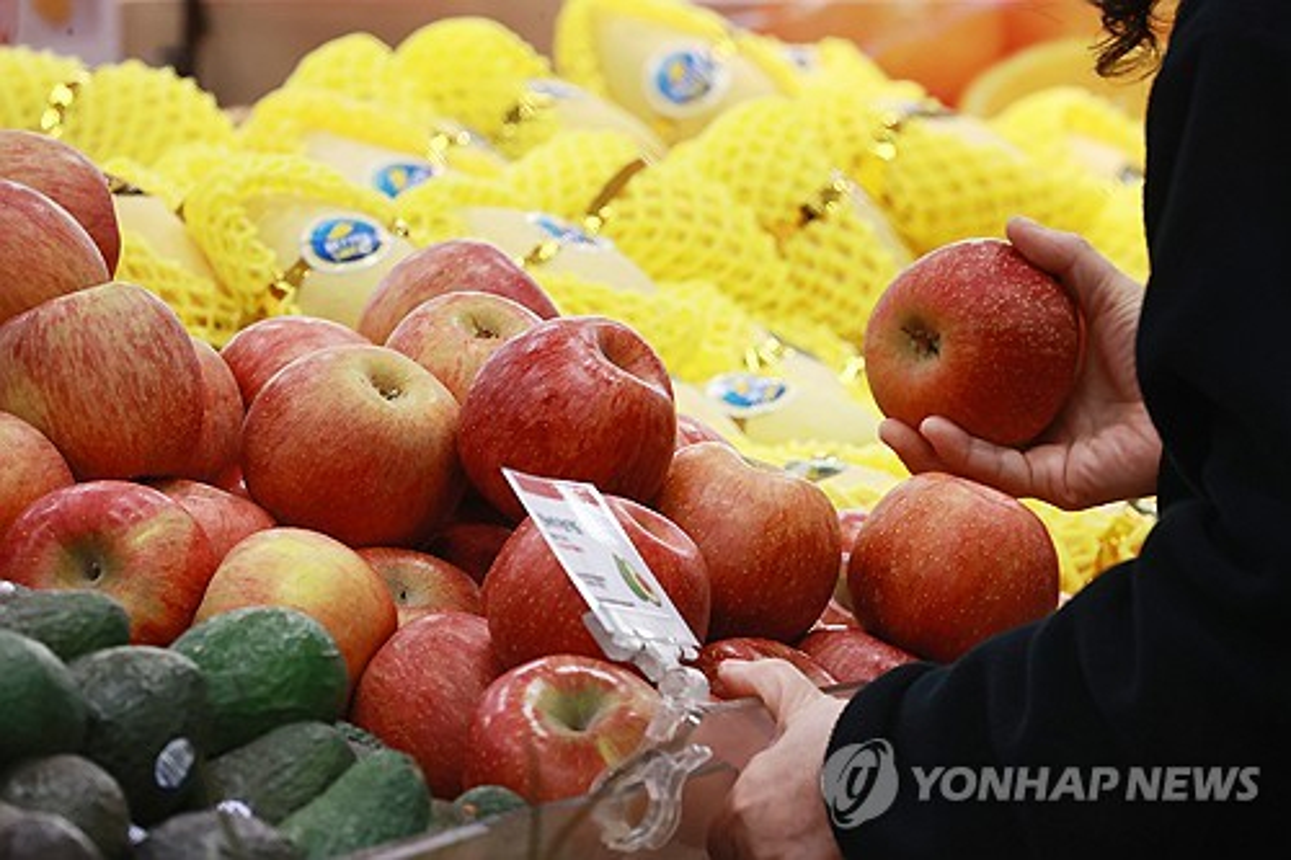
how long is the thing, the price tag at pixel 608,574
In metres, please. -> It's 0.10 meters long.
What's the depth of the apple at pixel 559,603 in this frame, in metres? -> 1.28 meters.
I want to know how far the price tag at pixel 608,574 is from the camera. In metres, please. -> Around 1.24 meters.
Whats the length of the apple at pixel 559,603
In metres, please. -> Best guess, 0.09 meters.
